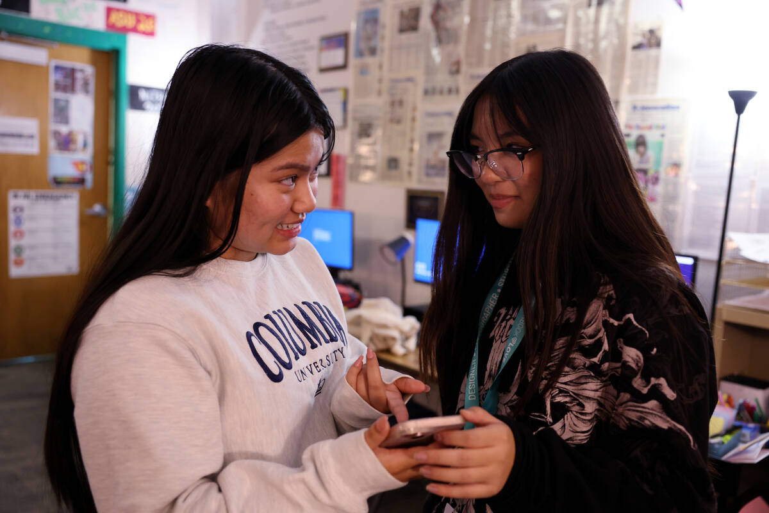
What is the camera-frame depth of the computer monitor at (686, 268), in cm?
208.5
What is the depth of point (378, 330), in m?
2.695
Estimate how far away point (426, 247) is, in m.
3.111
